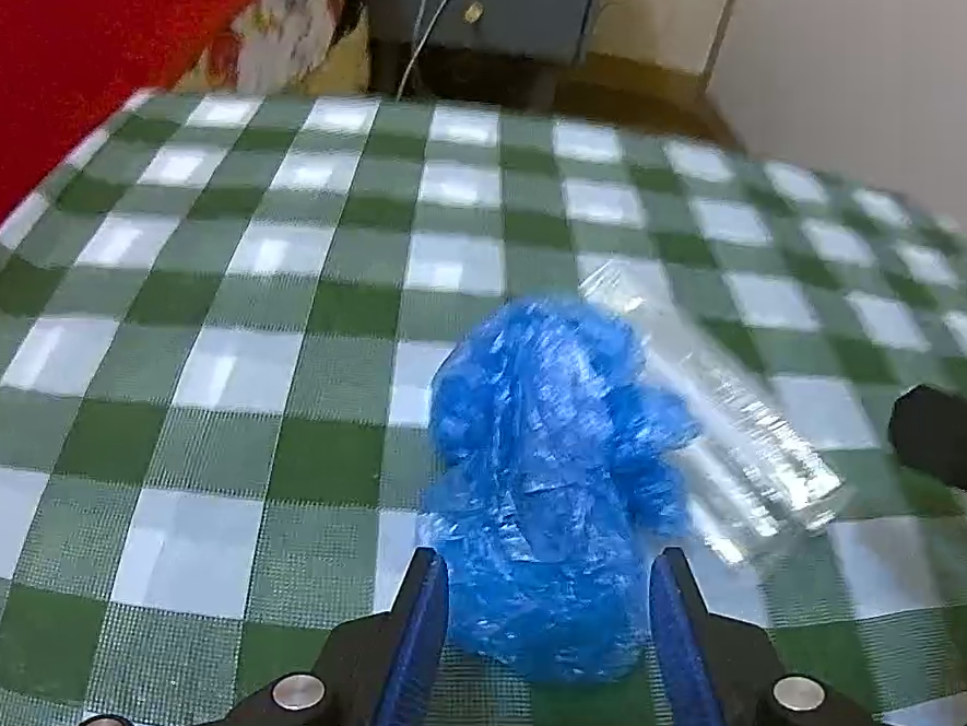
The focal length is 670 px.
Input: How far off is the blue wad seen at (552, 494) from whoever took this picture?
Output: Roughly 12.4cm
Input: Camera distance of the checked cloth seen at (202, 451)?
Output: Roughly 15.1cm
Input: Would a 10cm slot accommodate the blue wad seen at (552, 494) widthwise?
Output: Yes
